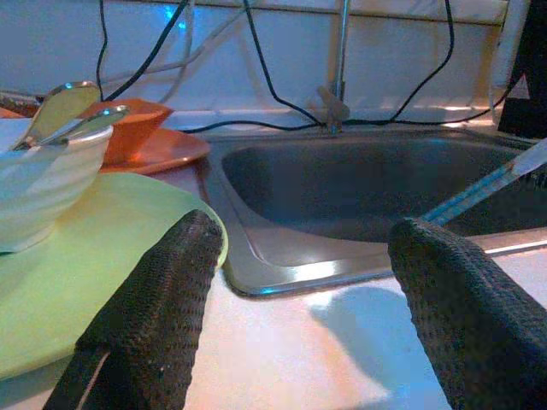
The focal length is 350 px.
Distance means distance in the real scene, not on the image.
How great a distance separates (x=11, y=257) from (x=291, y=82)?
0.501m

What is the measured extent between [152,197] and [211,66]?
0.357 meters

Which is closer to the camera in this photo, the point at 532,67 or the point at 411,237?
the point at 411,237

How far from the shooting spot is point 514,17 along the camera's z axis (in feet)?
1.807

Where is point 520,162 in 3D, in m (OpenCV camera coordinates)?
(0.121, -0.023, 0.168)

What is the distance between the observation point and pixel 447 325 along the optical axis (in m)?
0.073

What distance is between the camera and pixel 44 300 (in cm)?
16.1

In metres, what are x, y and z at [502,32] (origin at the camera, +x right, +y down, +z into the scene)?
(0.380, -0.297, 0.569)

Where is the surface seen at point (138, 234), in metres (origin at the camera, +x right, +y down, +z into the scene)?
(-0.088, 0.016, 0.220)

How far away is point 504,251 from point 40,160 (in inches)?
11.02

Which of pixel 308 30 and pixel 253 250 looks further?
pixel 308 30

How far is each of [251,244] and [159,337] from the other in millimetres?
167

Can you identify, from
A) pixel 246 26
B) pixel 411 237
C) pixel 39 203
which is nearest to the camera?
pixel 411 237

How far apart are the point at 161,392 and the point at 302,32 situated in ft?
1.955

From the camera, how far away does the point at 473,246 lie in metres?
0.075

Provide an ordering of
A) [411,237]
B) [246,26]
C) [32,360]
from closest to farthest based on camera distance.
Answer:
[411,237], [32,360], [246,26]

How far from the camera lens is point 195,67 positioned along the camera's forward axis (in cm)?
54.5

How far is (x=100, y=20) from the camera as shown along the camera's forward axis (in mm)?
464

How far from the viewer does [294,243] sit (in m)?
0.238

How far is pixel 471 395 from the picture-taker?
0.217ft

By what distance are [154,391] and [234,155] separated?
1.449 ft

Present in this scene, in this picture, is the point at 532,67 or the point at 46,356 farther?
the point at 532,67

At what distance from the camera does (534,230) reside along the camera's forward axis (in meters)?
0.255
